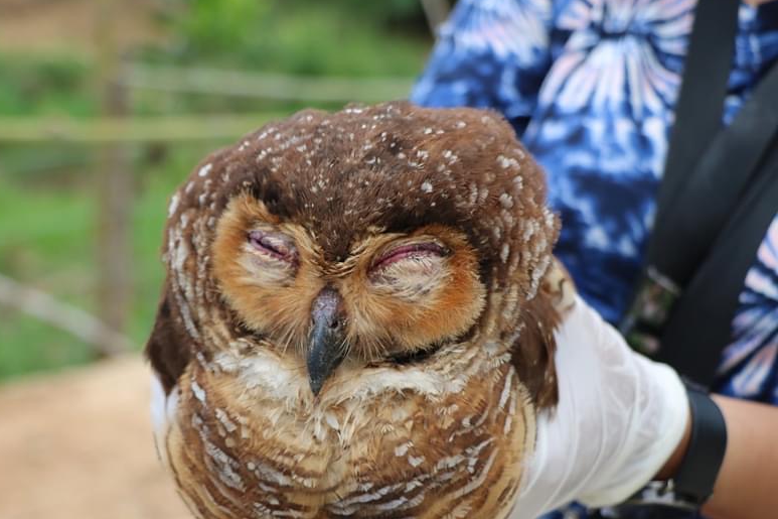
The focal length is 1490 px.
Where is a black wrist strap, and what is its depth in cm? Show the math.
Location: (702, 448)
Edges: (695, 505), (707, 392)
Apparent size = √((707 − 695)² + (505 − 392)²) = 114 px
Actual size ≈ 5.4 cm
Distance from the camera = focal length × actual size ÷ apparent size = 1490 × 5.4 ÷ 114 = 70.6 cm
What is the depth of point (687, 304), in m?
0.728
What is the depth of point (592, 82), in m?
0.774
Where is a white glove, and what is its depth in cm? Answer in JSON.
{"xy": [601, 420], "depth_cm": 70.7}
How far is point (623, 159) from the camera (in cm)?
76.0
